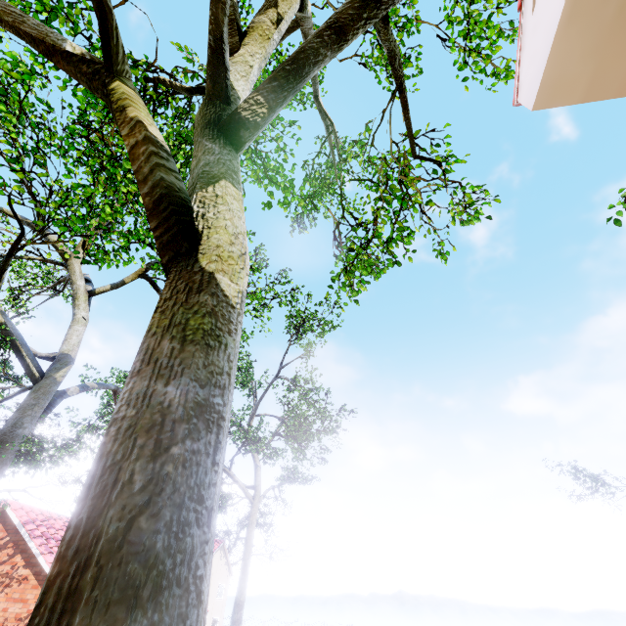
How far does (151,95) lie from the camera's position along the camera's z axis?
681 cm

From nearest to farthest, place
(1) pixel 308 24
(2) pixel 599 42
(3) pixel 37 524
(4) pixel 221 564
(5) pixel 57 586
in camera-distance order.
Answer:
1. (5) pixel 57 586
2. (2) pixel 599 42
3. (1) pixel 308 24
4. (3) pixel 37 524
5. (4) pixel 221 564

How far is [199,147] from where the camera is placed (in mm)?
3031

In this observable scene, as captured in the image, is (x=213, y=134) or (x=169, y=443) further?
(x=213, y=134)

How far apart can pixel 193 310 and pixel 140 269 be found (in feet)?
49.5

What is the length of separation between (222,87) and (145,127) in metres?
1.53

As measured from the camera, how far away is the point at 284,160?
8.82 meters

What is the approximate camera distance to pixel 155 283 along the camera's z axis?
1557cm

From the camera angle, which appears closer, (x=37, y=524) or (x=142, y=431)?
(x=142, y=431)

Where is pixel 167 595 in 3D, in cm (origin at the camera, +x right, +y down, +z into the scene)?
(-47, 91, 100)

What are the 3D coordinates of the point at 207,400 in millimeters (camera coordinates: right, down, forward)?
(-490, 408, 1458)

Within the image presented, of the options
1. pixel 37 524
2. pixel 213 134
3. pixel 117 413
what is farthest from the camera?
pixel 37 524

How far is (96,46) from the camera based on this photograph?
6.20 meters

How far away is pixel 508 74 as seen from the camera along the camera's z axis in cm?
808

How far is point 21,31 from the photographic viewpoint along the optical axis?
9.85 ft

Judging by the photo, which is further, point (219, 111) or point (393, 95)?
point (393, 95)

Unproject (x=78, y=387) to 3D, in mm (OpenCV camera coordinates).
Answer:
(-9595, 3065, 12820)

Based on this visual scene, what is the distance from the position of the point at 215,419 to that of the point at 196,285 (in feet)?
2.57

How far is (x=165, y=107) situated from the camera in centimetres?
752

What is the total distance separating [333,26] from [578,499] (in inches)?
1145

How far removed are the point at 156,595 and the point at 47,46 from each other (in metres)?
4.39

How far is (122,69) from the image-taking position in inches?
110

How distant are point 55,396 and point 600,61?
15563 mm
